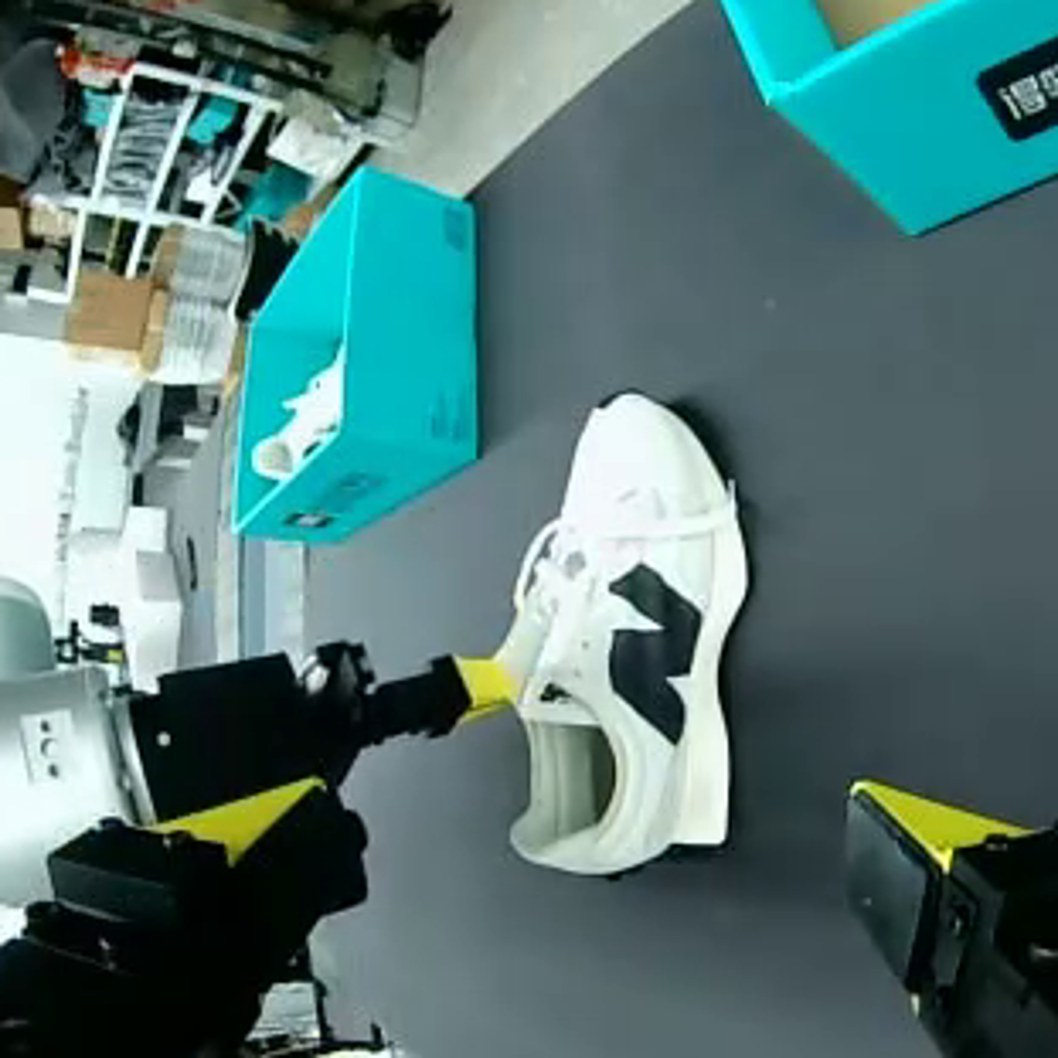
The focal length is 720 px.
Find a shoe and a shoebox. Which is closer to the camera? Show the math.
Shoe: at (631, 590), depth ≈ 39.4 cm
Shoebox: at (375, 294), depth ≈ 60.3 cm
Depths: 39.4 < 60.3
Closer to the camera: shoe
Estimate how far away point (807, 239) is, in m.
0.40
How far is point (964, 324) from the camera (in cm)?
32.1
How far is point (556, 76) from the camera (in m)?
2.04
